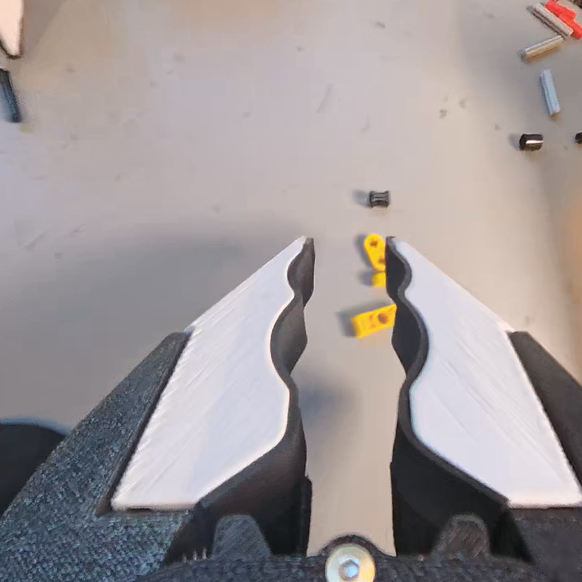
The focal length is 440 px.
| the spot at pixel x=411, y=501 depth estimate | 76 mm |
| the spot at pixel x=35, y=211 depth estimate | 187 mm |
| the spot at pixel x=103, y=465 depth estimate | 73 mm |
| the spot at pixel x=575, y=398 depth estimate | 72 mm |
